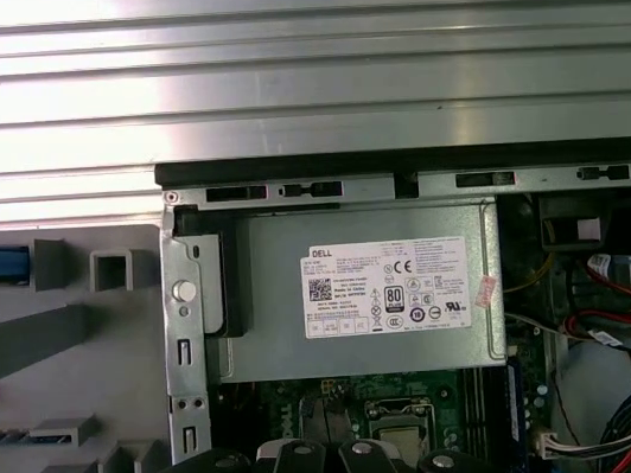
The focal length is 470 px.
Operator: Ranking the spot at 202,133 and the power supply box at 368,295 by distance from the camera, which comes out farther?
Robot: the spot at 202,133
